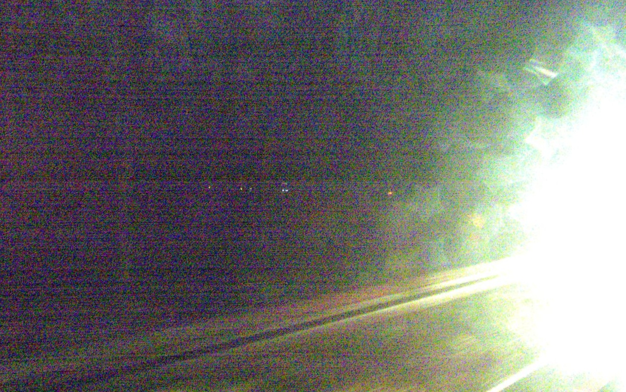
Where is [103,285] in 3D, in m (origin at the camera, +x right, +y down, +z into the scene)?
(-11.58, 4.73, 25.74)

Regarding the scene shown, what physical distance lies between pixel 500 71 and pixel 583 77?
4.60 meters

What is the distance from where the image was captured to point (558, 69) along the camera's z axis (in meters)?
26.4

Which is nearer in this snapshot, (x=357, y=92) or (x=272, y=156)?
(x=272, y=156)

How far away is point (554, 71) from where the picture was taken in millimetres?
26410

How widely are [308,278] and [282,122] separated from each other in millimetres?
19756

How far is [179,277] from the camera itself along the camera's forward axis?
19.2m

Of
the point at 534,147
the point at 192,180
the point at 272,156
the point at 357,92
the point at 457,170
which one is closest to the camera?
the point at 192,180

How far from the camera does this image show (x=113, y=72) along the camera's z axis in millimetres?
6412

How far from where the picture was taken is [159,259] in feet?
24.3

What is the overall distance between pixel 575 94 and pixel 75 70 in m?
26.0

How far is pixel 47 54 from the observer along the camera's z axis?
485cm

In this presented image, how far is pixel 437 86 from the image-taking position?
25000 mm

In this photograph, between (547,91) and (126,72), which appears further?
(547,91)

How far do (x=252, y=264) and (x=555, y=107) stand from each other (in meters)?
23.1

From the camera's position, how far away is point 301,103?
3281cm

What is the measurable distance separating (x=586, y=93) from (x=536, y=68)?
3.62 m

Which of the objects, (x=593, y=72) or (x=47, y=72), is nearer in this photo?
(x=47, y=72)

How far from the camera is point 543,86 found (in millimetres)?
27106

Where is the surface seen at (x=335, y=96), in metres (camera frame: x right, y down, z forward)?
(1.53, -6.70, 33.92)

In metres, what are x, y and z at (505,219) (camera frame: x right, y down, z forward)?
(5.42, 0.65, 14.28)

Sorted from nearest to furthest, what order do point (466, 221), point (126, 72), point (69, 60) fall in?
1. point (69, 60)
2. point (126, 72)
3. point (466, 221)

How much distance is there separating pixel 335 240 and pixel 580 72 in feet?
67.0
